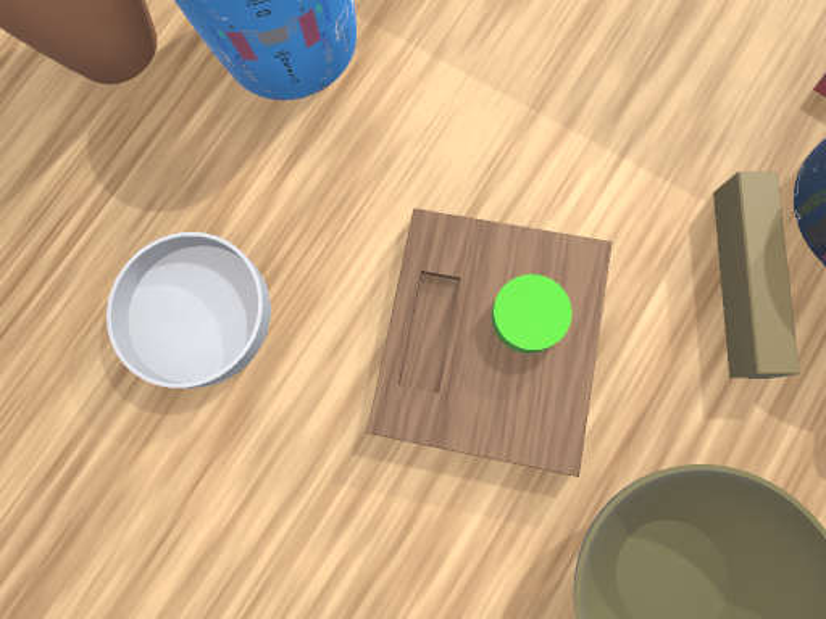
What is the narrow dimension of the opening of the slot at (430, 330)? 1.9 cm
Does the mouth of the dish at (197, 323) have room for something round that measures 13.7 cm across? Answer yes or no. No
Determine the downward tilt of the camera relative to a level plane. 79 degrees
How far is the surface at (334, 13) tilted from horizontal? 87 degrees
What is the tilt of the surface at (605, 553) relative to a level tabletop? 49 degrees
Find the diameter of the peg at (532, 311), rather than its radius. 3.4 cm
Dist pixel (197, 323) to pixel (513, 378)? 15.6 cm
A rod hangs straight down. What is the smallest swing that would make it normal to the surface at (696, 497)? 52 degrees
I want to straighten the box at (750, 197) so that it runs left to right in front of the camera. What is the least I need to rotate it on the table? 89 degrees
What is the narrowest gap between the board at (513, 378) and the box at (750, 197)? 5.4 cm
